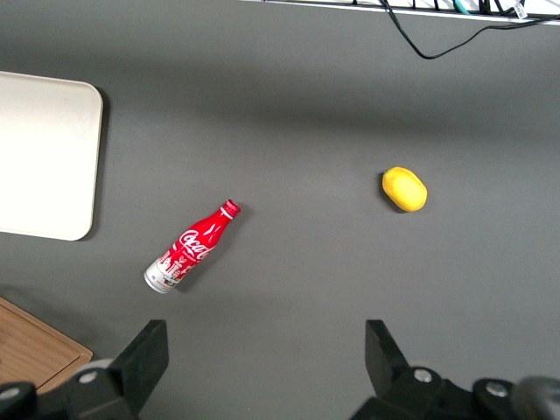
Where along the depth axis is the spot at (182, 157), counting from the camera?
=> About 57.9 cm
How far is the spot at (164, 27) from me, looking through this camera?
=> About 56.4 cm
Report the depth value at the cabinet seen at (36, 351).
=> About 53.7 cm
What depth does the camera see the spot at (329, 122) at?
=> About 57.4 cm
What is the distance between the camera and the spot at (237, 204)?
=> About 58.3 cm
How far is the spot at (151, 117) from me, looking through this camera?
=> About 57.4 cm
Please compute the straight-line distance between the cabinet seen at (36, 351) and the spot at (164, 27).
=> About 57.2 cm
